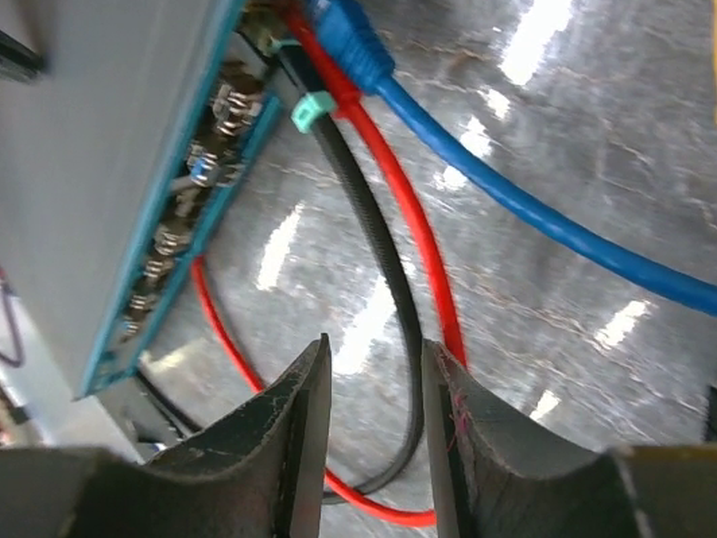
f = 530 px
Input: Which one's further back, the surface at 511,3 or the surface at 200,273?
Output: the surface at 200,273
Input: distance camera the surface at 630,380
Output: 154 mm
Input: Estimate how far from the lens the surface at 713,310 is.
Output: 102 mm
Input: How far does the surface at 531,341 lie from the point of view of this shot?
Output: 173 mm
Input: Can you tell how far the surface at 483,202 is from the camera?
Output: 166 mm
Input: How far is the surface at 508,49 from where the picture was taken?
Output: 143 mm
